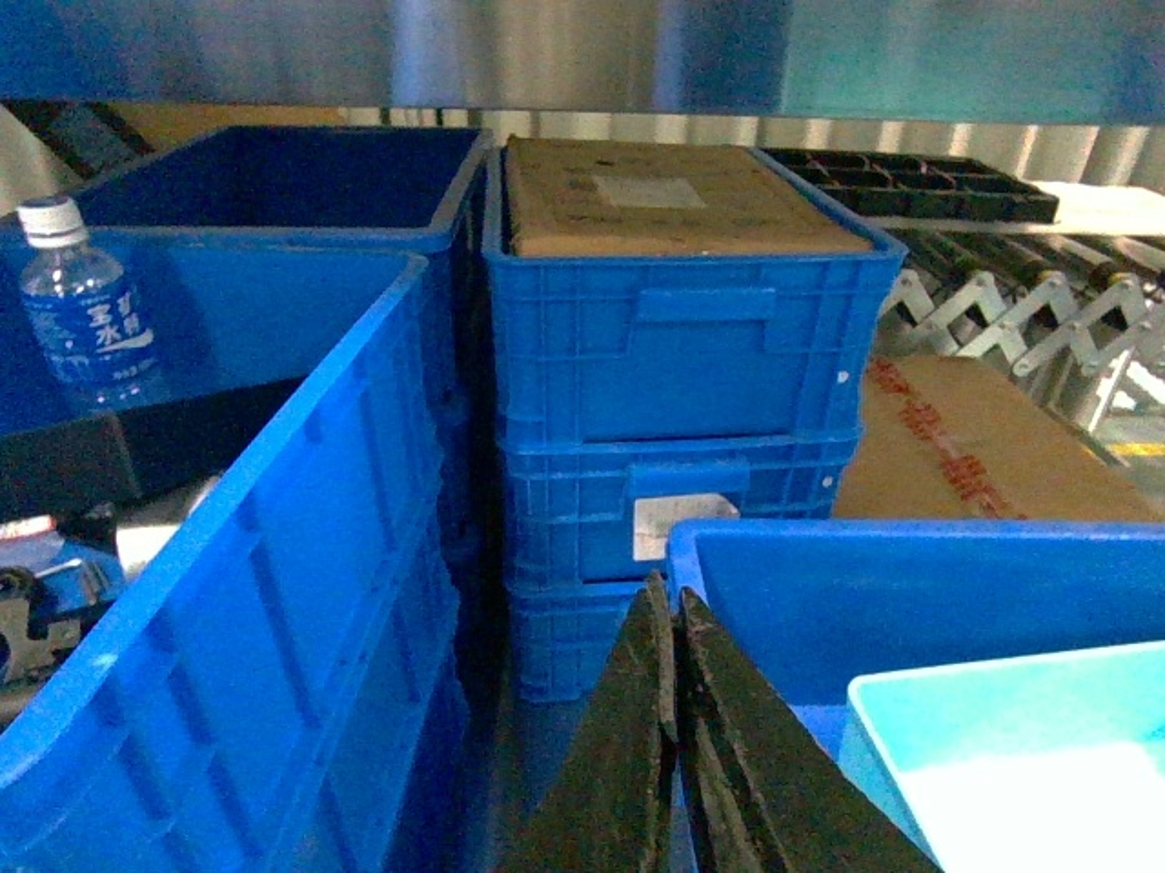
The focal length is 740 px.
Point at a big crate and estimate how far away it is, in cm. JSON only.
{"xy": [592, 510], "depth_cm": 64.0}
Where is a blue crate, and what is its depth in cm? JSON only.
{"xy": [616, 346], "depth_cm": 56.6}
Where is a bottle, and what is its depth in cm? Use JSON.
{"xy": [82, 304], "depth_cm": 45.7}
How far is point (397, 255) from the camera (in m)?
0.53
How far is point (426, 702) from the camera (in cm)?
57.0
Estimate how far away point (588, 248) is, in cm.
54.5
